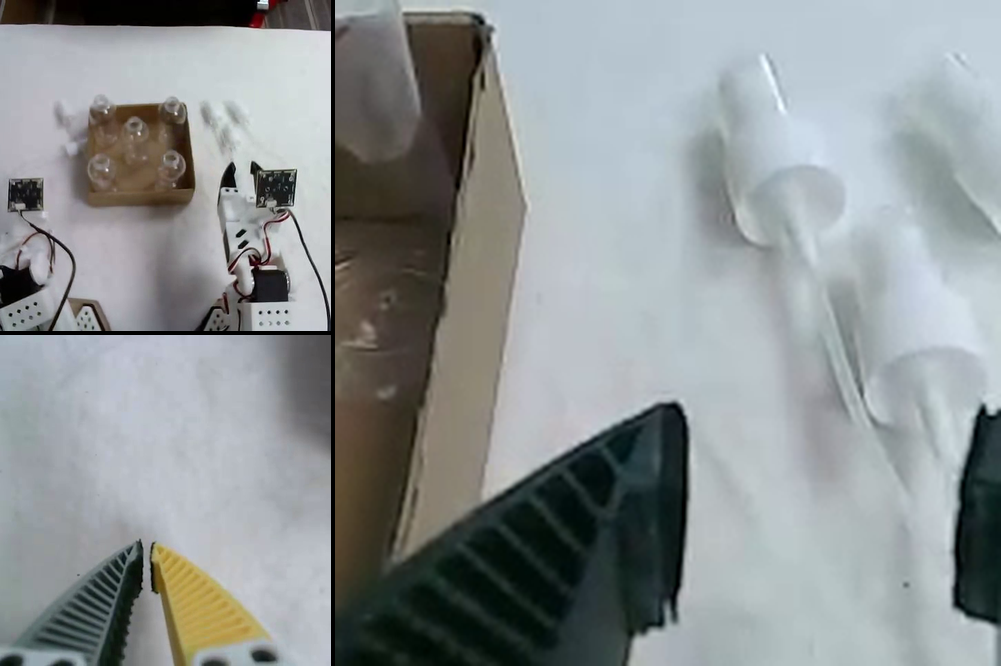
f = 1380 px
[request] Can you tell how far the box wall @ (477, 272) is from the camera (cm)? Reply in plain English.
[reply] The box wall @ (477, 272) lies at roughly 24.9 cm from the camera.
[request] which of point (766, 600) and point (728, 96) does the camera see from farther away
Reply in plain English.
[reply] In this photo, of point (766, 600) and point (728, 96), the more distant one is point (728, 96).
[request] Along the viewing direction, how far away is point (553, 493) (cm)? Reply in plain English.
[reply] From where the picture was taken, point (553, 493) is about 12.4 cm away.
[request] Could you estimate how far point (470, 114) is from the camera (cm)? Reply in plain English.
[reply] The z-distance from the camera to point (470, 114) is 24.7 cm.
[request] checking depth order, point (840, 117) or point (703, 380) nearer the camera? Reply in plain English.
[reply] Between point (840, 117) and point (703, 380), the one that comes first in depth is point (703, 380).
[request] If you stretched a string from the box wall @ (477, 272) straight to point (544, 83), how long would it be (cm)? Reply in plain English.
[reply] The estimated distance from point (544, 83) to the box wall @ (477, 272) is 10.1 cm.
